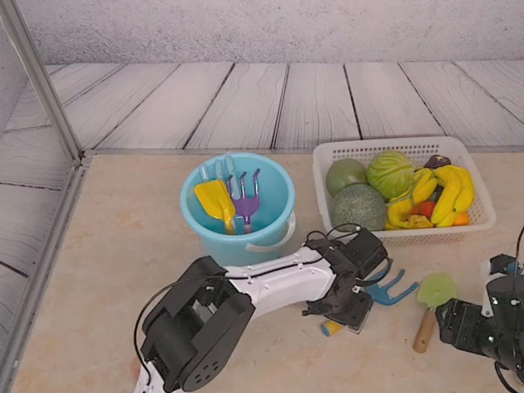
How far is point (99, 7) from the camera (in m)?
0.982
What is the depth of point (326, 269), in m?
0.673
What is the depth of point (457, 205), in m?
0.975
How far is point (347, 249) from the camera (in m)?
0.778
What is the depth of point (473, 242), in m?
1.048
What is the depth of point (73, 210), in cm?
114.7
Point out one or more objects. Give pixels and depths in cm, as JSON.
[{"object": "green cabbage", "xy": [391, 172], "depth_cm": 100.7}, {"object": "smooth green melon", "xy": [345, 170], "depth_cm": 109.2}, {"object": "yellow bell pepper", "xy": [399, 210], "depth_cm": 104.7}, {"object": "yellow banana bunch", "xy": [457, 195], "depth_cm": 98.8}]
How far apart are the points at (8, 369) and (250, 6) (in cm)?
83.3
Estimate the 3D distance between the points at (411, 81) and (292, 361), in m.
0.662
